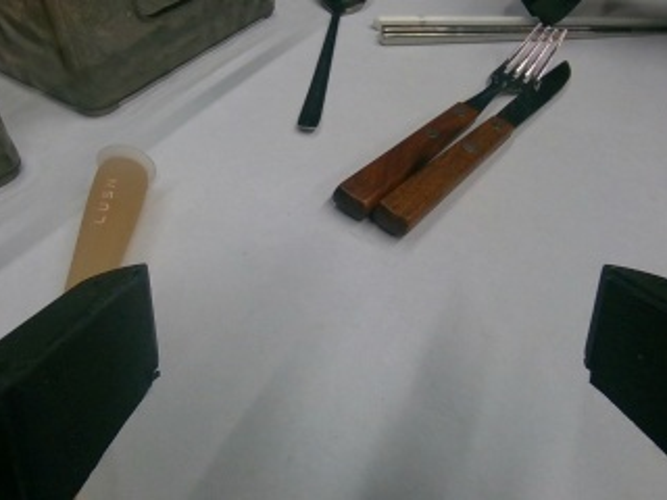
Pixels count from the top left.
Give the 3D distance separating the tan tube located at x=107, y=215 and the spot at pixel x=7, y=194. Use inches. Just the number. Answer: 2.1
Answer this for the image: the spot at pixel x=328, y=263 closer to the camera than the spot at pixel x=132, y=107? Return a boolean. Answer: true
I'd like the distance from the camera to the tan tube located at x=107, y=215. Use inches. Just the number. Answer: 5.8
